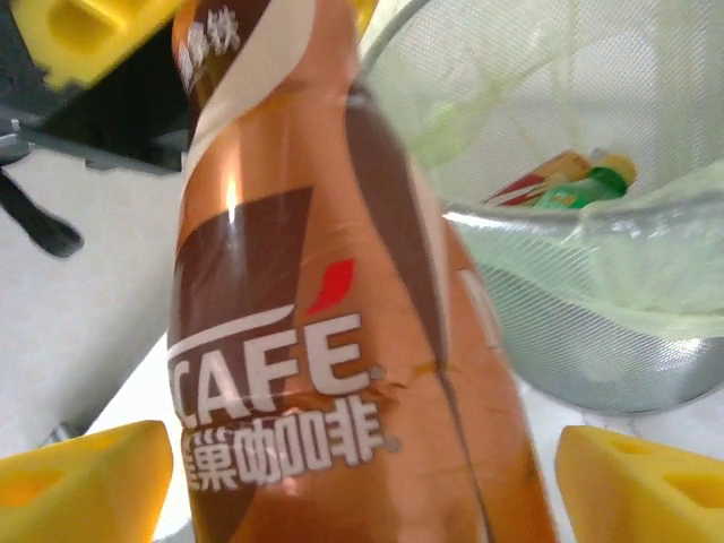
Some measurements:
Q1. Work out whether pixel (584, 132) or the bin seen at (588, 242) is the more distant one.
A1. Pixel (584, 132).

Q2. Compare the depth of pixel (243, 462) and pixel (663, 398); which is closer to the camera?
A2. Pixel (243, 462).

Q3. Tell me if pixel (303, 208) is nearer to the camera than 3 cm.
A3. No.

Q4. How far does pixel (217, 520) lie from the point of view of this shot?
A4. 6.5 cm.

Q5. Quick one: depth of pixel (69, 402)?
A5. 66.1 cm.

